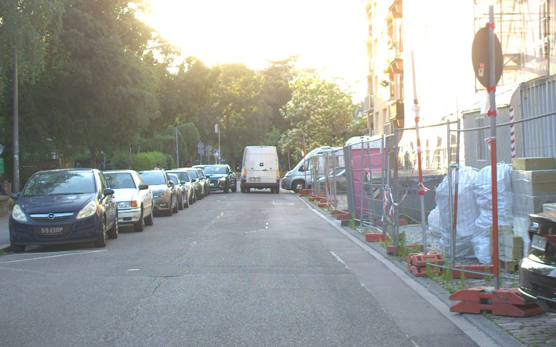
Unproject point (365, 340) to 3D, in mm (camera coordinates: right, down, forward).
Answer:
(752, 1427, 9621)

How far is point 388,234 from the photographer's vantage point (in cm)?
2105

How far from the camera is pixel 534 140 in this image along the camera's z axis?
16685 mm

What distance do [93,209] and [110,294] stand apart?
7045mm

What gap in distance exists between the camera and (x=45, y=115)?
1739 inches

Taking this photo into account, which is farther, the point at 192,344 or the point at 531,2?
the point at 531,2

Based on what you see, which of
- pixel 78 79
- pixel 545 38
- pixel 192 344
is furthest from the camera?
pixel 78 79

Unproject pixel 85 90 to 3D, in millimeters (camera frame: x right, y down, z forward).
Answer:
(-7539, -3240, 43582)

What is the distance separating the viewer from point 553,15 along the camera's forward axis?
28705mm

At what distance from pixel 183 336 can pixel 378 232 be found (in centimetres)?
1513

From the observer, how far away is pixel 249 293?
13.0 m

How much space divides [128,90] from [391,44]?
3897 centimetres

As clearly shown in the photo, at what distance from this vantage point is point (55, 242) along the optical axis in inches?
768

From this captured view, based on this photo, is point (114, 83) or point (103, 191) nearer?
point (103, 191)

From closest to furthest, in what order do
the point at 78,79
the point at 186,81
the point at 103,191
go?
the point at 103,191, the point at 78,79, the point at 186,81

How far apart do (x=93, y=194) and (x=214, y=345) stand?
11660 mm

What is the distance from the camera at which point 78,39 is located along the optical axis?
137 ft

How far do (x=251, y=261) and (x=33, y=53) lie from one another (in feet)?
46.7

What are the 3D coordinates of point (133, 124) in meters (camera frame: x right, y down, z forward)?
(-6.34, -2.13, 48.75)

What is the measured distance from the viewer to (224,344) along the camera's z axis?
9240 millimetres

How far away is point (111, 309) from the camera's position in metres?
11.6

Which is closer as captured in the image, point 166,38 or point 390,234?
point 390,234

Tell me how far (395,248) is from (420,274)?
13.9ft
